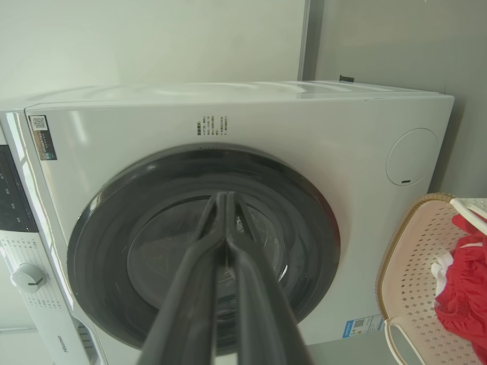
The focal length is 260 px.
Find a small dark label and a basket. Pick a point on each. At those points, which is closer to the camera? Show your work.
Small dark label: at (37, 120), depth ≈ 37.2 cm
Basket: at (426, 236), depth ≈ 44.1 cm
Depths: 37.2 < 44.1
Closer: small dark label
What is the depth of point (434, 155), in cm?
47.5
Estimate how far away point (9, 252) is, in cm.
50.8
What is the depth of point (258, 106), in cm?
40.3
